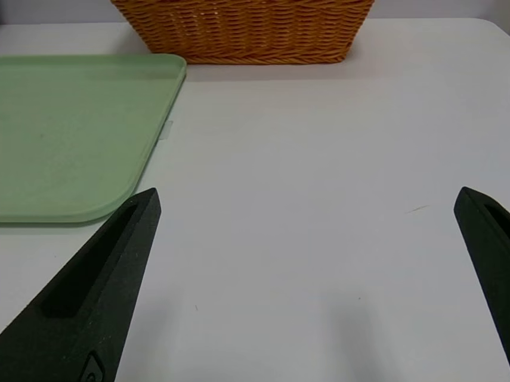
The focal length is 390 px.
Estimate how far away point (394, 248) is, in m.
0.23
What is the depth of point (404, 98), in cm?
38.3
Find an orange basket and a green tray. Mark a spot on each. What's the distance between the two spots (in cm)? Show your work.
Orange basket: pixel (218, 31), depth ≈ 40.9 cm
Green tray: pixel (24, 132), depth ≈ 34.0 cm
Difference across the image ≈ 20.2 cm
Depth difference = 40.9 − 34.0 = 6.9 cm
Straight-line distance = √(difference across the image² + depth difference²) = √(20.2² + 6.9²) = 21.3 cm
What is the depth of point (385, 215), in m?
0.26
